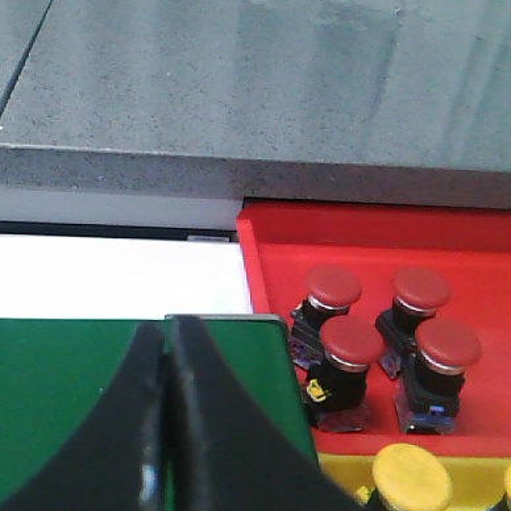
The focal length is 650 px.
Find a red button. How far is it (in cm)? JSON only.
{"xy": [333, 286], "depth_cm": 42.7}
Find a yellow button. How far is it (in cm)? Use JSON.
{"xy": [412, 481], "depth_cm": 31.5}
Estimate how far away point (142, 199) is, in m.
0.570
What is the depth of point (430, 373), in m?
0.398
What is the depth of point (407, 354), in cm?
44.4
